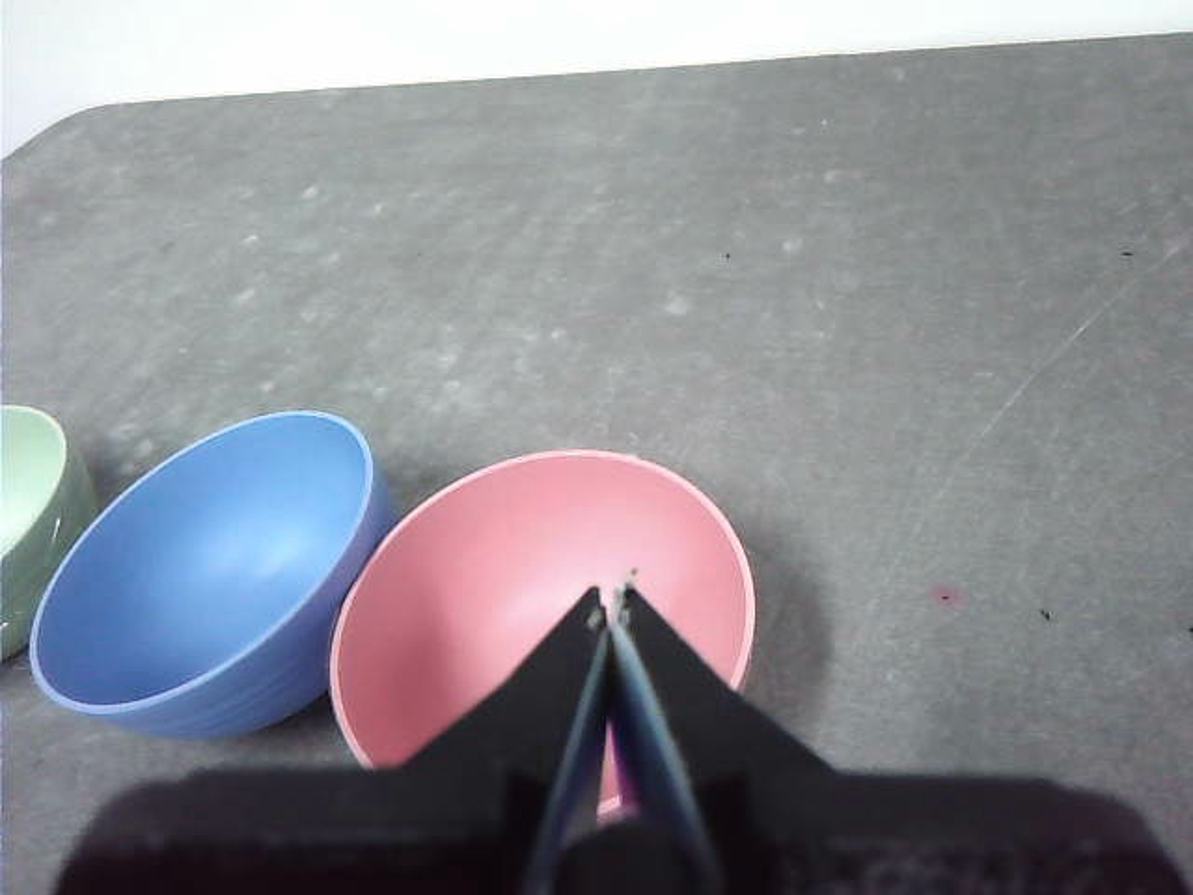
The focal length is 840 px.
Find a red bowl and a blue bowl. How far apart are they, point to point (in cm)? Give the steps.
Red bowl: at (478, 573), depth ≈ 35.4 cm
Blue bowl: at (183, 623), depth ≈ 38.3 cm
Offset in the image plane ≈ 14.0 cm
Depth offset = 38.3 − 35.4 = 2.9 cm
Distance = √(offset in the image plane² + depth offset²) = √(14.0² + 2.9²) = 14.3 cm
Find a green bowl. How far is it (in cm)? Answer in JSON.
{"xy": [30, 474], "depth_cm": 44.4}
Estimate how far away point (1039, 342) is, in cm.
43.9
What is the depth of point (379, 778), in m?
0.06
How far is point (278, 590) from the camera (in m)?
0.40
